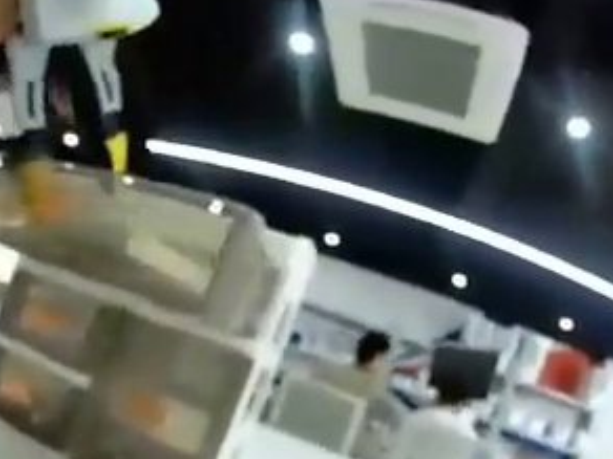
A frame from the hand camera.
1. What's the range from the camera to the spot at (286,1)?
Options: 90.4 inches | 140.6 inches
90.4 inches
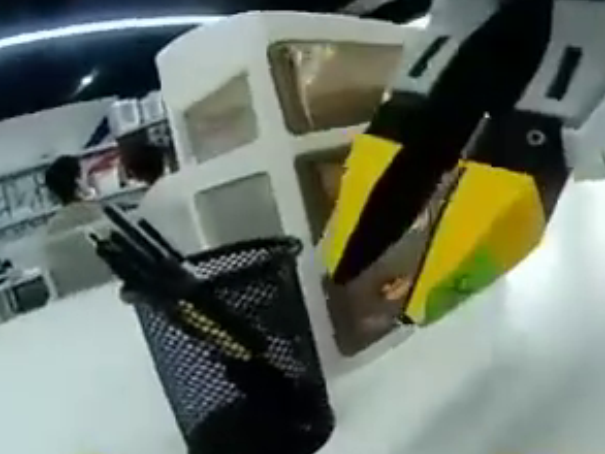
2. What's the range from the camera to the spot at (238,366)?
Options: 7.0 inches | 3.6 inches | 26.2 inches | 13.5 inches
7.0 inches
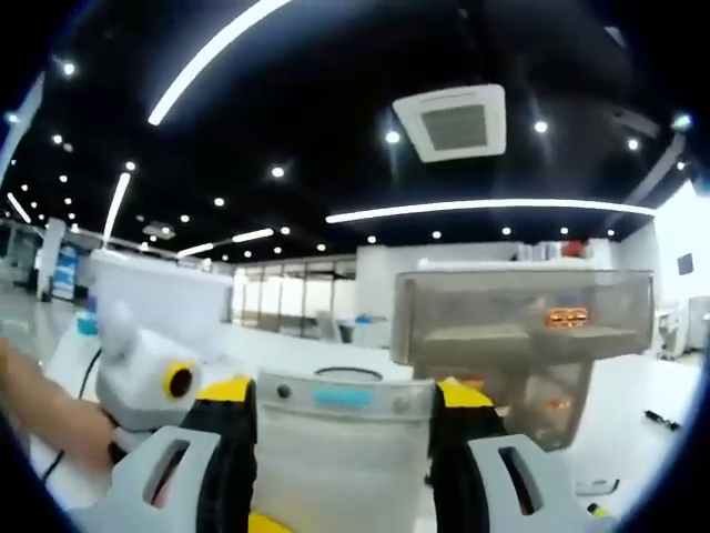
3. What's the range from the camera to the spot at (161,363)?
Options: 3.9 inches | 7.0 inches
3.9 inches
